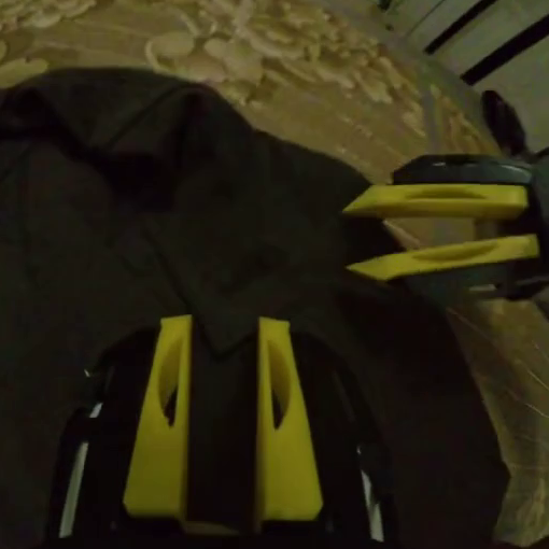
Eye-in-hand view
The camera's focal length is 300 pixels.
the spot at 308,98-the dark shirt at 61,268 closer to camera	The dark shirt at 61,268.
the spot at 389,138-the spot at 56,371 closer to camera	The spot at 56,371.
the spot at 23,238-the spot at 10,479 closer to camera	The spot at 10,479.
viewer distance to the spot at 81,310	19 cm.
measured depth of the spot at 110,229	22 cm.
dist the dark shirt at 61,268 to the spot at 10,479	17 cm.
